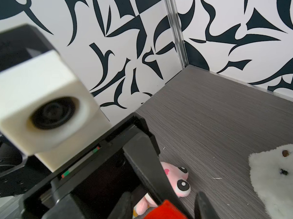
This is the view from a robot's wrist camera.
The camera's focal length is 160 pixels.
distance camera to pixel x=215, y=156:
44.8 cm
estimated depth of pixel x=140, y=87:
76.7 cm
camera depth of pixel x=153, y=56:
72.8 cm
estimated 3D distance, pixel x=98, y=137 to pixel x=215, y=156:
40.7 cm
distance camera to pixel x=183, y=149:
50.9 cm
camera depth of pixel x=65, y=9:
52.4 cm
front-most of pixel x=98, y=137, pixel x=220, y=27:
Pixel x=98, y=137
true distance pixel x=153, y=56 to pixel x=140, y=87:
14.6 cm
